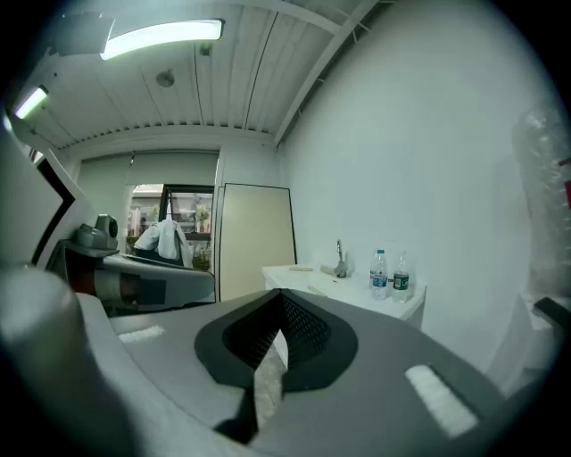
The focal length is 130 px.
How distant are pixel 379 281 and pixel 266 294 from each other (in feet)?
2.150

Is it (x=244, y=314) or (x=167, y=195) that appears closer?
(x=244, y=314)

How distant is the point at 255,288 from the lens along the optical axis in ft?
4.956

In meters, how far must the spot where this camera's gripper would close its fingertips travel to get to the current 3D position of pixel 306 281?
1.044

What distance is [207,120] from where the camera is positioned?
5.850 feet

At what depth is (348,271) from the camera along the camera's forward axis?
35.15 inches

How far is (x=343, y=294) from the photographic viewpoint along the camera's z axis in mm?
682

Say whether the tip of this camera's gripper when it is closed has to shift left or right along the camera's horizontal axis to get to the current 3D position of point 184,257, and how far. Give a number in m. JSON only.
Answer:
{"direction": "left", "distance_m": 1.038}

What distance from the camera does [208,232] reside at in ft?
7.264

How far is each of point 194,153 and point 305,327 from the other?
3.031 metres

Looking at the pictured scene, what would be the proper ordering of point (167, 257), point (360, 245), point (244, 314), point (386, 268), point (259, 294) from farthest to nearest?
point (167, 257)
point (360, 245)
point (386, 268)
point (259, 294)
point (244, 314)

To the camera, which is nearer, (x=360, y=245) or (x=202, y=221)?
(x=360, y=245)

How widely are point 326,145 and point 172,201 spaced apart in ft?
8.572

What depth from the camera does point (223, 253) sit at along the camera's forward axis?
1507 millimetres

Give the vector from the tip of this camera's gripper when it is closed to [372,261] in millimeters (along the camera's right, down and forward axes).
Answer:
(486, 142, 553)

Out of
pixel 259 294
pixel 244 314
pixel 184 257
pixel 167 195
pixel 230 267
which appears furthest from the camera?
pixel 167 195

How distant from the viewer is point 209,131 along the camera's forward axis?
1.892 meters

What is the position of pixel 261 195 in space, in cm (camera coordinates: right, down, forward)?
(-34.0, -43.8, 186.6)

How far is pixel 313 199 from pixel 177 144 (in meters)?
2.609

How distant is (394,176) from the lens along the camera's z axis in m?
0.580

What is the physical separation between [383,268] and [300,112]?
7.083 ft

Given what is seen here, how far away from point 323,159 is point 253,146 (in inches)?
66.91

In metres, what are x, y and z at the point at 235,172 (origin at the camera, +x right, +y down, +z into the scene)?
(-0.836, -0.892, 2.058)

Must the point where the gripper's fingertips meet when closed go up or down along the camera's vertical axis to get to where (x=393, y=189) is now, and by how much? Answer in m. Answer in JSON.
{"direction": "up", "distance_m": 0.251}

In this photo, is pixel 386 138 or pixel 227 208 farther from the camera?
pixel 227 208

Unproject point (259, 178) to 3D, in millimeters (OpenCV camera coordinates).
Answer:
(-445, -799, 2155)

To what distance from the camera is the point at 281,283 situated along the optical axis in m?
0.802
